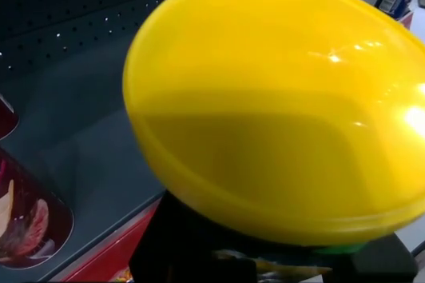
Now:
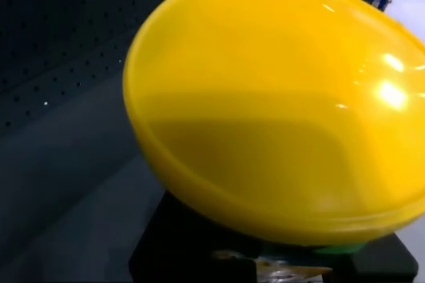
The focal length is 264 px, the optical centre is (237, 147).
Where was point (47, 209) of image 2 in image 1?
[87, 115]
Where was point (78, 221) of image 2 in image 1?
[110, 126]
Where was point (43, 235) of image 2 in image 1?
[82, 132]
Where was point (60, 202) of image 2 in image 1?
[97, 112]
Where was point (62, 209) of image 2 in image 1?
[99, 116]
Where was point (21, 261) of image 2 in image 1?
[65, 146]
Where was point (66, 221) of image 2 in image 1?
[101, 125]
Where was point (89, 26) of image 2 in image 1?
out of view
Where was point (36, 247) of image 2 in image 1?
[76, 139]
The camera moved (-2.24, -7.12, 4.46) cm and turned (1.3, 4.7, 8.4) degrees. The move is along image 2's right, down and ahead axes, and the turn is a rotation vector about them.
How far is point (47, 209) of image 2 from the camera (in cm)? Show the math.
Match in image 1: (87, 115)
Lens distortion: small
With the camera's turn undone = (87, 115) rotated by (-1.3, -4.7, -8.4) degrees = (54, 145)
Disparity in y = 145 - 209 = -64 px
Pixels from centre = 145 - 147 = -2 px
Depth = (focal length * move down - pixels from centre * move ahead) / disparity = (264 * (-7.12) - (-2) * 4.46) / (-64) = (-1879.68 - (-8.92)) / (-64) = -1870.76 / (-64) = 29.2 cm
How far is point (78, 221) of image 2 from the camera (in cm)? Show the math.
Match in image 1: (110, 126)
Lens distortion: small
With the camera's turn undone = (110, 126) rotated by (-1.3, -4.7, -8.4) degrees = (81, 152)
Disparity in y = 152 - 221 = -69 px
Pixels from centre = 152 - 147 = 5 px
Depth = (focal length * move down - pixels from centre * move ahead) / disparity = (264 * (-7.12) - 5 * 4.46) / (-69) = (-1879.68 - 22.3) / (-69) = -1901.98 / (-69) = 27.6 cm
